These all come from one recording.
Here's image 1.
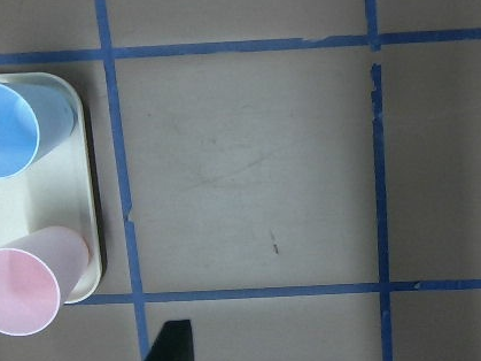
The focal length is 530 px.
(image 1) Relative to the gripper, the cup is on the left.
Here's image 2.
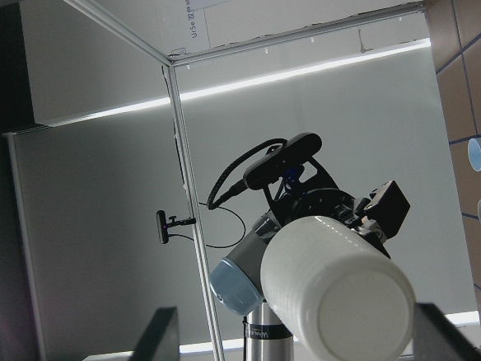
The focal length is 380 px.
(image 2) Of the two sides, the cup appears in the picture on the right.
